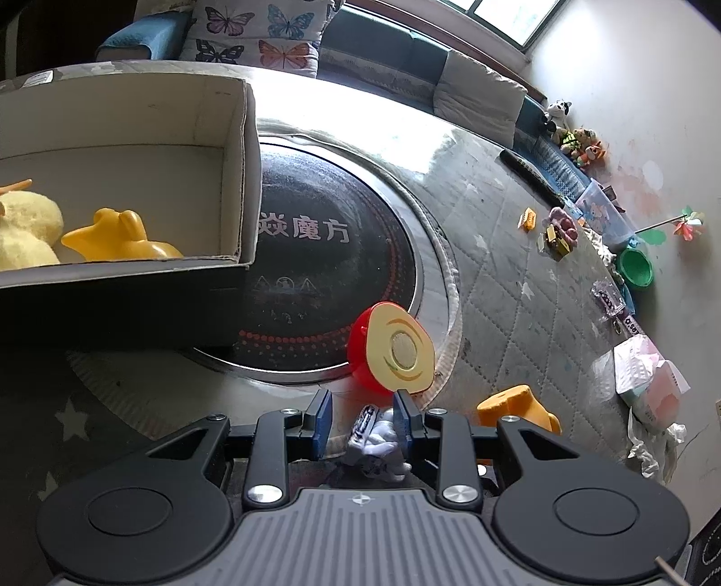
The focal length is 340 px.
0.065 m — is the yellow toy located at (117,237) closer than that to the camera? Reply YES or NO. NO.
Check if the green bowl located at (636,267) is closer to camera than the round black hotplate located at (325,270). Reply YES or NO. NO.
What's the distance to point (136,243) from the camera position? No need to be exact. The camera is 0.13 m from point (136,243).
Please report the distance between the lens and the cardboard box located at (243,180). No need to be exact. Roughly 0.14 m.
Say whether the plastic tub located at (604,214) is located less than 0.8 m from the camera that shot this. Reply YES or NO. NO.
Guess how far point (452,493) is from the lens. No need to be exact. The depth is 0.06 m.
Which object lies further away from the lens, point (150,121) or point (563,343)? The farther one is point (563,343).
Estimate the distance from the camera to point (394,312). No need to be exact. Point (394,312) sits about 0.19 m away.
